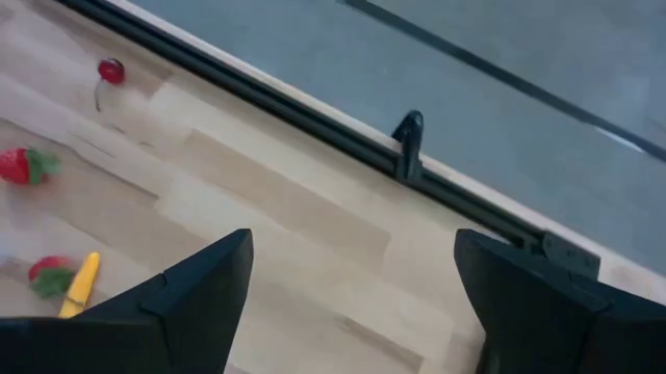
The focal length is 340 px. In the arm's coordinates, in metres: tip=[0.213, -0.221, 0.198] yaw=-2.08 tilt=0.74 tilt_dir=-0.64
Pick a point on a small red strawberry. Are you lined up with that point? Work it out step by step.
Small red strawberry: pixel (26, 165)
Spot straight below the gripper: (316, 290)
Offset right in the picture: about -0.246 m
Offset up in the picture: about 0.094 m
Picture right, in the arm's axes = (cos(yaw), sin(yaw)) = (cos(-2.08), sin(-2.08)) = (-0.487, -0.873)
Picture up, in the arm's axes = (-sin(yaw), cos(yaw)) = (0.873, -0.487)
Move = offset right * picture right + offset up * picture up = -0.246 * (-0.487, -0.873) + 0.094 * (0.873, -0.487) = (0.202, 0.169) m
New position = tip + move = (0.213, -0.221) + (0.202, 0.169) = (0.415, -0.052) m
Distance to move = sqrt(0.202^2 + 0.169^2) = 0.263 m
Lined up (within 0.02 m)? 0.263 >= 0.02, so no
